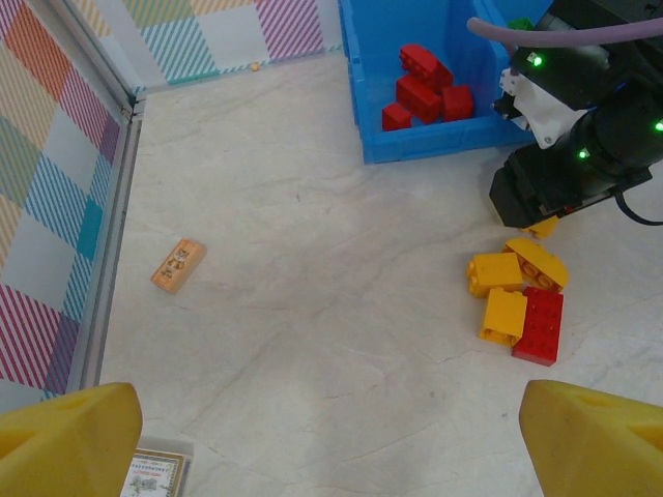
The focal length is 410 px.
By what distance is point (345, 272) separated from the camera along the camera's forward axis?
42.8cm

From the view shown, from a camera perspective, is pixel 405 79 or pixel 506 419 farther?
pixel 405 79

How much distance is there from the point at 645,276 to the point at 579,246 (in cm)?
6.1

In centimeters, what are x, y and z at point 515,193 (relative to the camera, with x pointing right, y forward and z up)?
(17.1, 36.6, 5.1)

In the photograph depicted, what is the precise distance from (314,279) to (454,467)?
213mm

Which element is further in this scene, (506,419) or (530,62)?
(506,419)

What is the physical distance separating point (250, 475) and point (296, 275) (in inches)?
7.53

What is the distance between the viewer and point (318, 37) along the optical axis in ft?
2.060

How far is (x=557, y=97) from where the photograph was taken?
0.275 m

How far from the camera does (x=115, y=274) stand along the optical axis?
1.578 ft

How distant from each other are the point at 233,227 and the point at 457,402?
0.302m

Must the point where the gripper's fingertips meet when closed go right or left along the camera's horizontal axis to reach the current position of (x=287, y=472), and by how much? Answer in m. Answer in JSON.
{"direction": "left", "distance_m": 0.033}

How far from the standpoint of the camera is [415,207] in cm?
45.5

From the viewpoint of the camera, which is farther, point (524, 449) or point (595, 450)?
point (524, 449)

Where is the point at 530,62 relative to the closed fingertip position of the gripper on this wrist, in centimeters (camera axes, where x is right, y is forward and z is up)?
(13.5, 17.4, 16.0)

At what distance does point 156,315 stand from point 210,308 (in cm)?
6.1

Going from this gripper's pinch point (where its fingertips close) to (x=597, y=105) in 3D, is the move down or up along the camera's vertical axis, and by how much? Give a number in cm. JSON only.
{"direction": "up", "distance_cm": 13.0}

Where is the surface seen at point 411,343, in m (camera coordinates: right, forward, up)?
(0.081, 0.381, -0.088)

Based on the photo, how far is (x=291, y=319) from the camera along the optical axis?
0.411 m

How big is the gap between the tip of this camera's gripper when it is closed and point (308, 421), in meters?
0.293

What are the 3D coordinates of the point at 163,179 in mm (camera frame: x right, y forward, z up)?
(-215, 536, 93)

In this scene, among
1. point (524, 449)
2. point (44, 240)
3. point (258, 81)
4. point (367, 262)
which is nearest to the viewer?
point (524, 449)

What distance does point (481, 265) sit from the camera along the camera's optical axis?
0.377m

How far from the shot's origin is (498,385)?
0.351 metres

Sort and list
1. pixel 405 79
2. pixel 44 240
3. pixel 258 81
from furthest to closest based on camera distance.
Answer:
1. pixel 258 81
2. pixel 405 79
3. pixel 44 240

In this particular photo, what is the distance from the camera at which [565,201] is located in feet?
1.083

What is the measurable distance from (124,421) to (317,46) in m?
0.659
